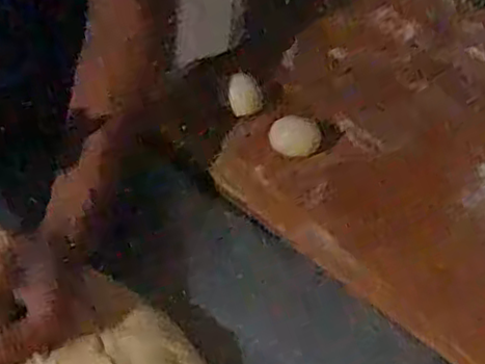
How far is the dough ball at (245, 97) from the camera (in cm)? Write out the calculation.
Edges: (242, 72), (242, 117)
Actual size ~ 4.3 cm
Size in the image = 117 - 72 = 45 px
Focal length ~ 710 px
Depth = focal length * actual size / size in the image = 710 * 4.3 / 45 = 67.8 cm
